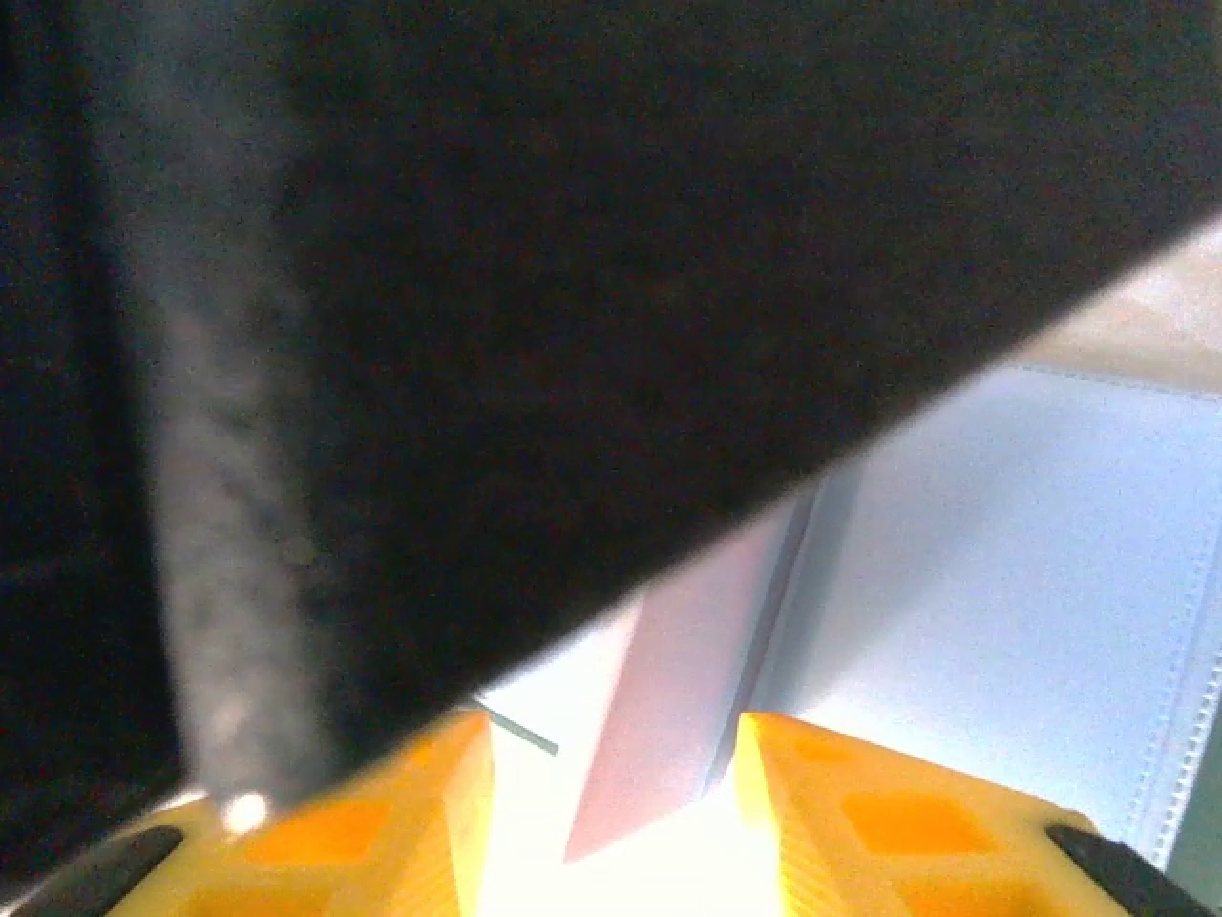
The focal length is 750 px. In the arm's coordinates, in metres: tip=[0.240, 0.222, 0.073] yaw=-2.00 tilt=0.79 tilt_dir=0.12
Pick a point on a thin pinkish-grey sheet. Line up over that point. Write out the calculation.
Thin pinkish-grey sheet: at (678, 707)
Going straight down, the gripper lands at: (753, 704)
Offset right in the picture ≈ -0.008 m
Offset up in the picture ≈ 0.001 m
Picture right, in the arm's axes = (cos(yaw), sin(yaw)) = (cos(-2.00), sin(-2.00)) = (-0.416, -0.909)
Picture up, in the arm's axes = (-sin(yaw), cos(yaw)) = (0.909, -0.416)
Move = offset right · picture right + offset up · picture up = -0.008 · (-0.416, -0.909) + 0.001 · (0.909, -0.416) = (0.004, 0.007) m
New position = tip + move = (0.240, 0.222) + (0.004, 0.007) = (0.244, 0.229) m
Length of the move = √(0.004² + 0.007²) = 0.008 m
Lined up already (within 0.02 m)? 0.008 < 0.02, so yes
